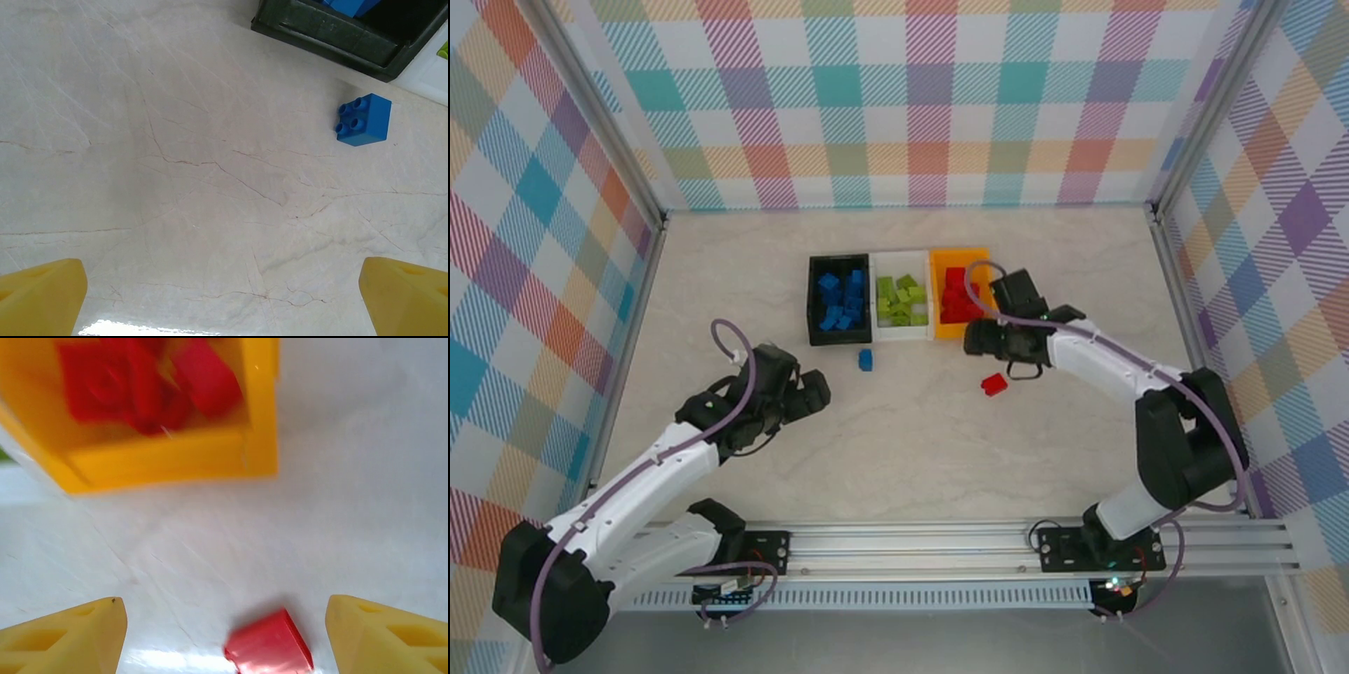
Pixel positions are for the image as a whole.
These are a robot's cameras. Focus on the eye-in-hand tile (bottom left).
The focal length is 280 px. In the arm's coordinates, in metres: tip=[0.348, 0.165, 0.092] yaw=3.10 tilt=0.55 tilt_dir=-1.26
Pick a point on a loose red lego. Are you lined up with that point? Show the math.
Loose red lego: pixel (269, 646)
Going straight down, the gripper lands at: (250, 571)
Error right in the image ≈ 0.011 m
Error up in the image ≈ -0.039 m
Image right, in the arm's axes = (cos(yaw), sin(yaw)) = (cos(3.10), sin(3.10)) = (-0.999, 0.042)
Image up, in the arm's axes = (-sin(yaw), cos(yaw)) = (-0.042, -0.999)
Move = error right × image right + error up × image up = 0.011 × (-0.999, 0.042) + (-0.039) × (-0.042, -0.999) = (-0.009, 0.039) m
Goal = tip + move = (0.348, 0.165) + (-0.009, 0.039) = (0.339, 0.204) m
Length of the move = √((-0.009)² + 0.039²) = 0.040 m
Lined up (within 0.02 m)? 0.040 ≥ 0.02, so no
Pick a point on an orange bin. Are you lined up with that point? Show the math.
Orange bin: pixel (168, 460)
Going straight down, the gripper lands at: (250, 571)
Error right in the image ≈ -0.035 m
Error up in the image ≈ 0.060 m
Image right, in the arm's axes = (cos(yaw), sin(yaw)) = (cos(3.10), sin(3.10)) = (-0.999, 0.042)
Image up, in the arm's axes = (-sin(yaw), cos(yaw)) = (-0.042, -0.999)
Move = error right × image right + error up × image up = -0.035 × (-0.999, 0.042) + 0.060 × (-0.042, -0.999) = (0.032, -0.061) m
Goal = tip + move = (0.348, 0.165) + (0.032, -0.061) = (0.380, 0.104) m
Length of the move = √(0.032² + (-0.061)²) = 0.069 m
Lined up (within 0.02 m)? 0.069 ≥ 0.02, so no
